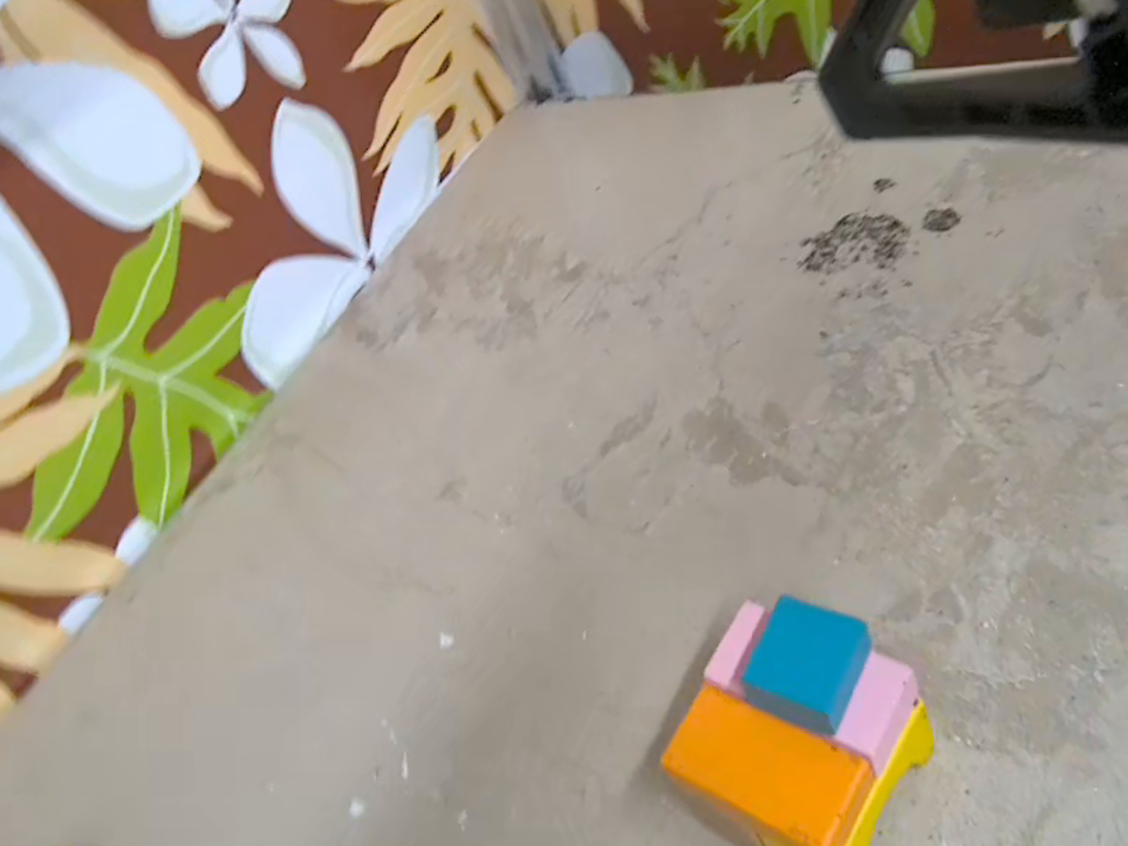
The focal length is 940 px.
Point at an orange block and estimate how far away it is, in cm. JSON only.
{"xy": [783, 776], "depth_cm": 27.3}
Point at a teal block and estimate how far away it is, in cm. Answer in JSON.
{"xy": [811, 655], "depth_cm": 27.7}
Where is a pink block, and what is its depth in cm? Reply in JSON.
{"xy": [885, 695], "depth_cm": 27.9}
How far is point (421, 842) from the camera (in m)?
0.348
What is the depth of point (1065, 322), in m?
0.410
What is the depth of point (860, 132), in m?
0.196
